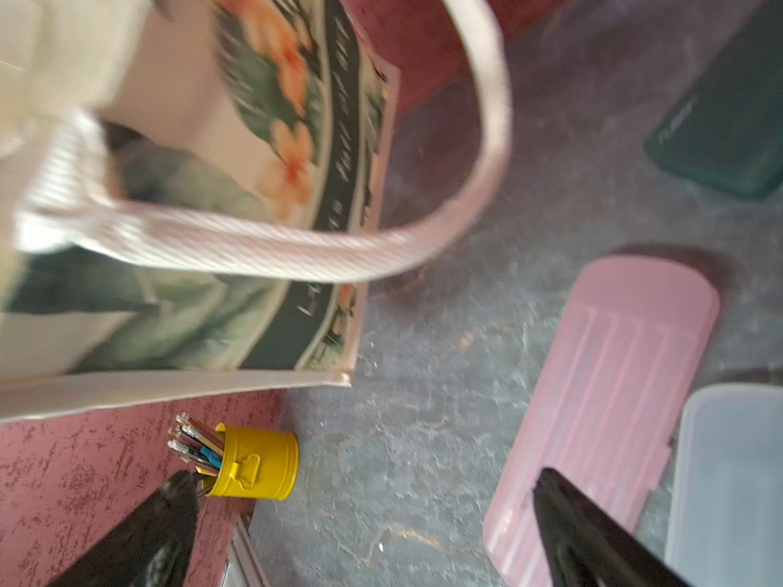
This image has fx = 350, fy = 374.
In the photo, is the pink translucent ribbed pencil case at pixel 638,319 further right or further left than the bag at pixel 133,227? right
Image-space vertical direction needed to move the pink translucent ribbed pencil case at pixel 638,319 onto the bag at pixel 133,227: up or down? up
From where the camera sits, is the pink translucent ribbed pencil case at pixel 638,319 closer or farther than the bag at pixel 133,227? farther
